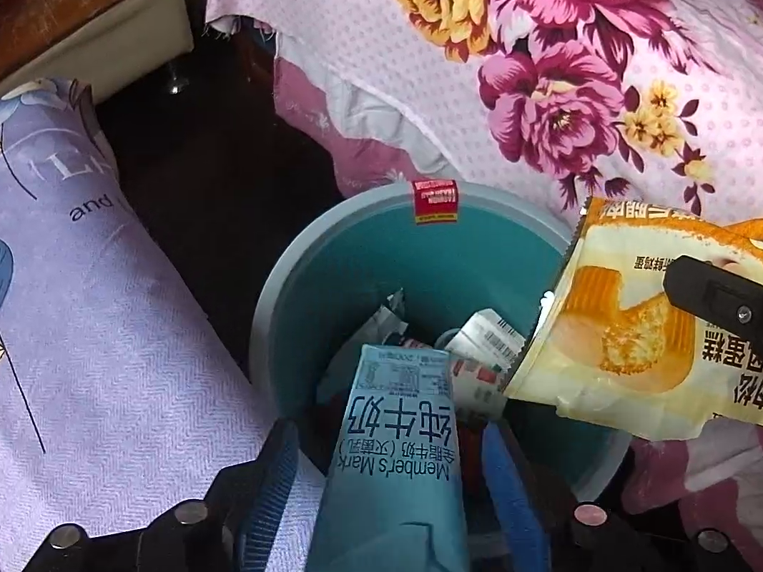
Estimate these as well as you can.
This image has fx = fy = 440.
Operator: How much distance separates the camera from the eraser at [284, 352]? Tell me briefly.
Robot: I don't see an eraser.
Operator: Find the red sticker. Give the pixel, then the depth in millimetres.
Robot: [435, 202], 292 millimeters
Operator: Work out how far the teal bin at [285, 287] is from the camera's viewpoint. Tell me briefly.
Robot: It's 251 millimeters away.
